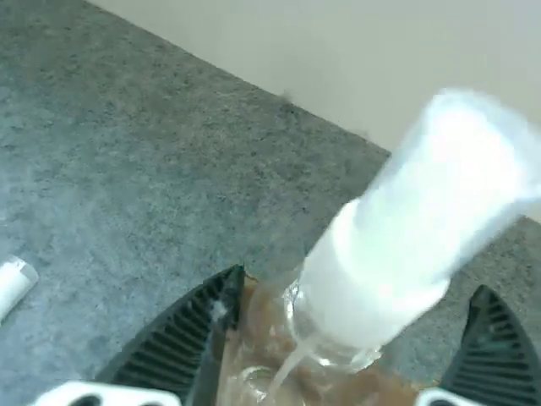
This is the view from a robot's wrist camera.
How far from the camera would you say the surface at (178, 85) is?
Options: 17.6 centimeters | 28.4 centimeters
28.4 centimeters
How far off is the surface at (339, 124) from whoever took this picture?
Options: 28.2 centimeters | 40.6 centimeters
28.2 centimeters
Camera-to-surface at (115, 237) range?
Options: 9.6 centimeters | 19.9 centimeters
19.9 centimeters
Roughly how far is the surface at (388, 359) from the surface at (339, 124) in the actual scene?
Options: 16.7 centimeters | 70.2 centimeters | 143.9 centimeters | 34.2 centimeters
16.7 centimeters
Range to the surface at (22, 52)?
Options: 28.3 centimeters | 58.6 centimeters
28.3 centimeters
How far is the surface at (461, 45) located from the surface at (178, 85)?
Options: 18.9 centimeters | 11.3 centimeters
18.9 centimeters
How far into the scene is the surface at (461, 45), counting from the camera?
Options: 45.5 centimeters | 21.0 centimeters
21.0 centimeters
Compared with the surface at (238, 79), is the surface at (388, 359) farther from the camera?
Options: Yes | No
No
